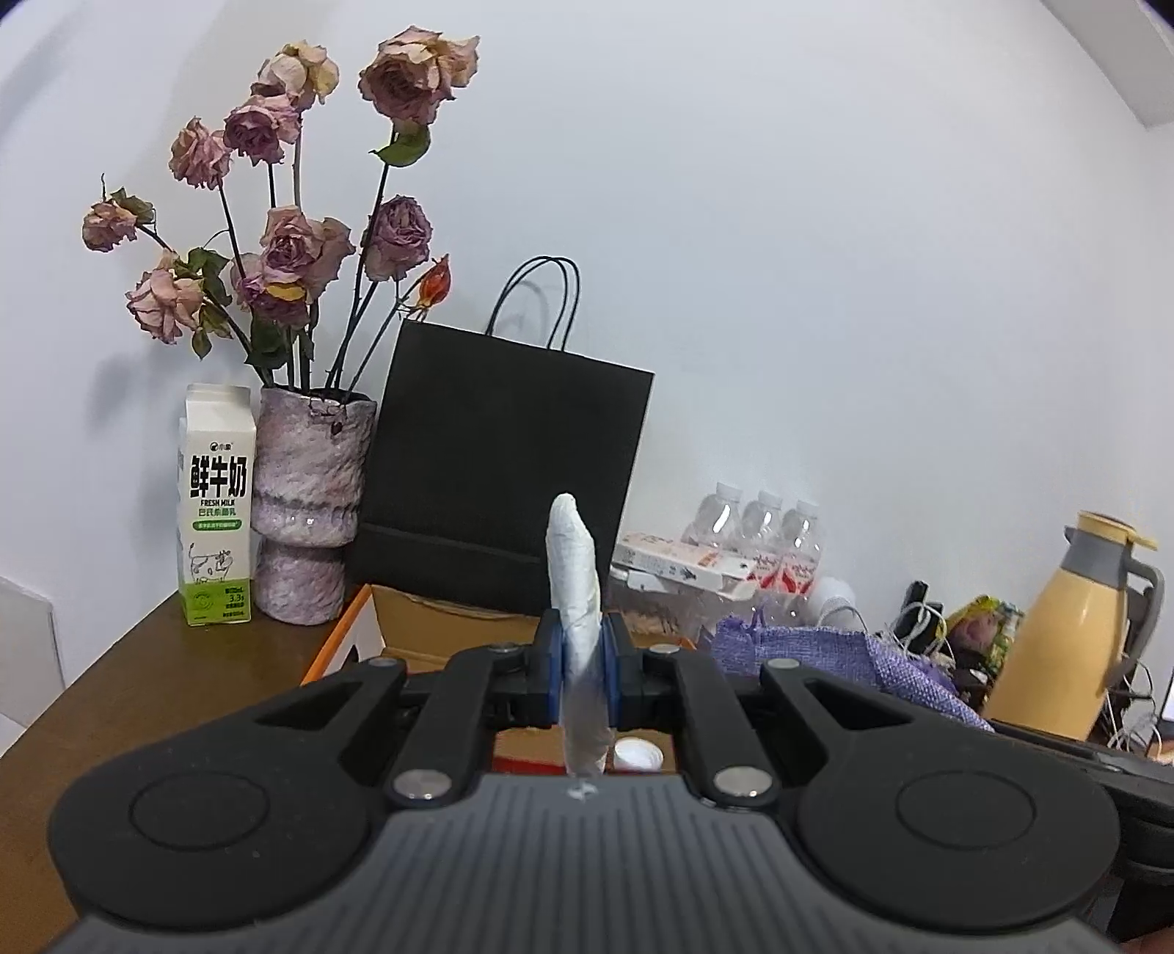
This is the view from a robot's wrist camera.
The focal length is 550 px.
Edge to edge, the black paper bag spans 25.1 centimeters.
